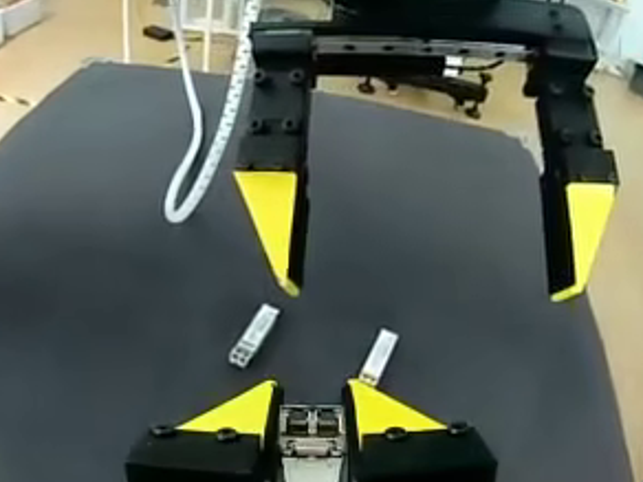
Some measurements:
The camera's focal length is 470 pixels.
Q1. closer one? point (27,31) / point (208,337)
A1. Point (208,337)

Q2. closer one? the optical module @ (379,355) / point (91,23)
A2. The optical module @ (379,355)

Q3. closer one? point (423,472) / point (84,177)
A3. Point (423,472)

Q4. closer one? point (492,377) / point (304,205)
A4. Point (304,205)

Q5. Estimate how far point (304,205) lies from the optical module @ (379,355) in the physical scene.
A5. 8.6 inches

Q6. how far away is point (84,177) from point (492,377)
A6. 16.9 inches

